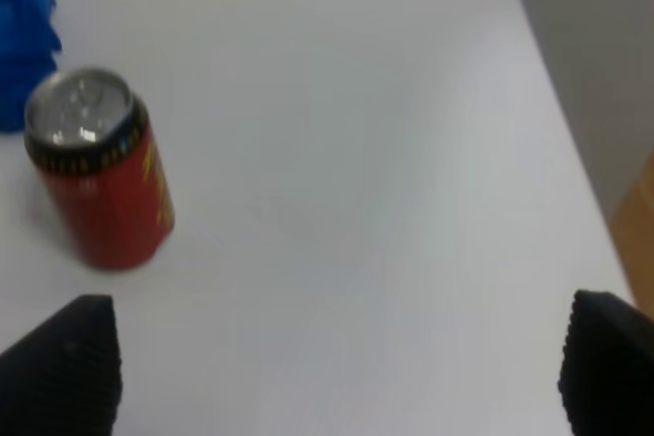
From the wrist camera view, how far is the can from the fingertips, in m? 0.255
